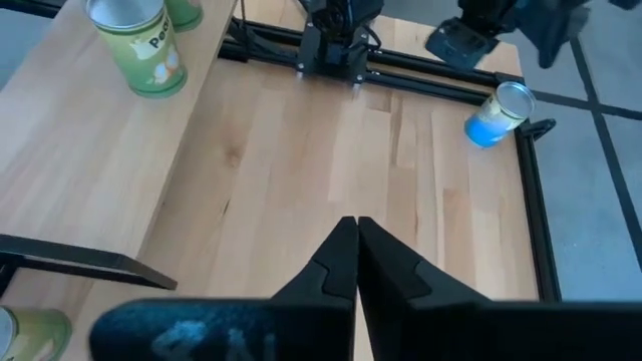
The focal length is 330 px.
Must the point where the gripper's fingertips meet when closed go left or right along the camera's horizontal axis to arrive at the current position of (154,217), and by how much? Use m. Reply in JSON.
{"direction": "left", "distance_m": 0.171}

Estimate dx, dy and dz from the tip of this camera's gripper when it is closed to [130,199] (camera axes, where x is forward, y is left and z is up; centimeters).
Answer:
(20.4, 19.5, -0.2)

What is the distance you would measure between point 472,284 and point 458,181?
168 mm

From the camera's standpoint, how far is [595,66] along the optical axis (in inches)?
80.09

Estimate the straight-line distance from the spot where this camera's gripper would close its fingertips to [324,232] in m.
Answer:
0.37

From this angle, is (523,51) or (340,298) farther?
(523,51)

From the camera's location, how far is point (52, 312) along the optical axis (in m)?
0.37

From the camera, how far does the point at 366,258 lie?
0.264 ft

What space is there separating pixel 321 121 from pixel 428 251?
0.895ft

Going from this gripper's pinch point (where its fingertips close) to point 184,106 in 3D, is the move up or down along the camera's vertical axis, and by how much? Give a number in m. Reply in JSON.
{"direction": "up", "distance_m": 0.100}

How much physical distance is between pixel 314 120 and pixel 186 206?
0.25 meters

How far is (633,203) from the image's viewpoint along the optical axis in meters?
1.61

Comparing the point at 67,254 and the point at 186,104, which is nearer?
the point at 67,254

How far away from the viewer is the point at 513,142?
596 mm

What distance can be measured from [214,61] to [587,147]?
2057mm

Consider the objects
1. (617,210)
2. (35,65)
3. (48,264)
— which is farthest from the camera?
(617,210)

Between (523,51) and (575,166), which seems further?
(523,51)

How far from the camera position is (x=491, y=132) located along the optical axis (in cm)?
54.7

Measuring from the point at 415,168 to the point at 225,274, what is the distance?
342mm

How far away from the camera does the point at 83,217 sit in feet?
0.99

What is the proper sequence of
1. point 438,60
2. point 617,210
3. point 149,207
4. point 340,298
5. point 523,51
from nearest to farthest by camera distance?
point 340,298
point 149,207
point 438,60
point 617,210
point 523,51

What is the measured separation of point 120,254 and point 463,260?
0.45m

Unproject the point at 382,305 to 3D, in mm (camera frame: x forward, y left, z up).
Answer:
(69, -13, -27)

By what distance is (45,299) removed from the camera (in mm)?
396

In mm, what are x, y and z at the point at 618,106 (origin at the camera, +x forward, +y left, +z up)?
(1901, -1779, 426)

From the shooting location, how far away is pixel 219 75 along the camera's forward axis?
22.43 inches

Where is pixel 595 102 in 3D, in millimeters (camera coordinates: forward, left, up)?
(1889, -1632, 447)
